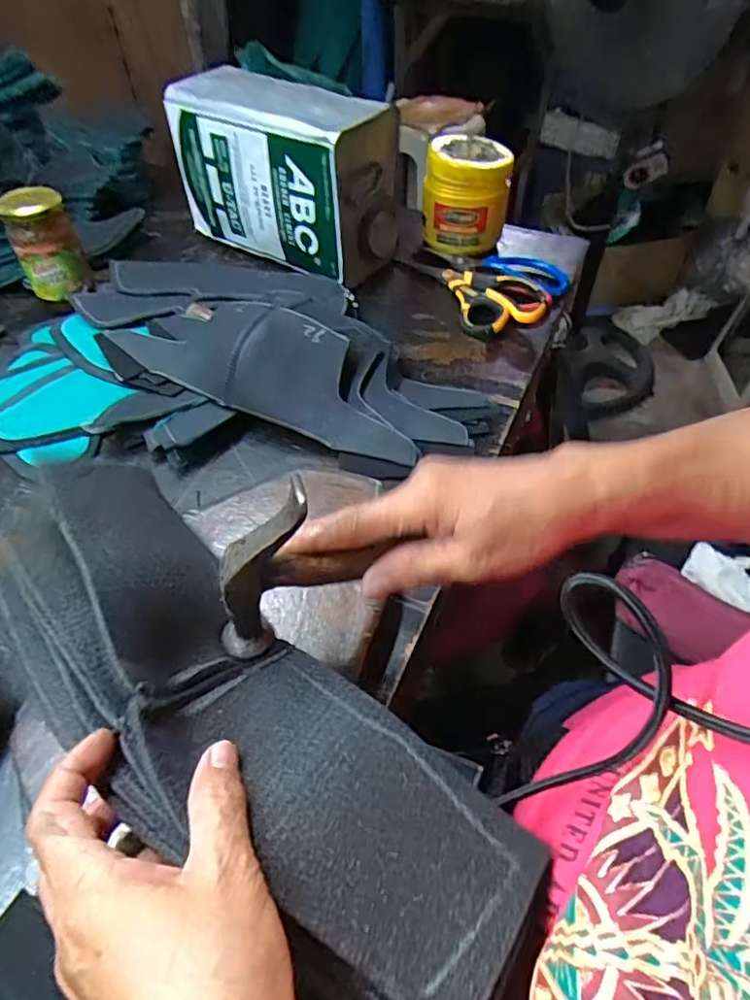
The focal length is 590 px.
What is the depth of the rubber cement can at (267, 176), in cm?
65.9
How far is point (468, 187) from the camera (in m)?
0.633
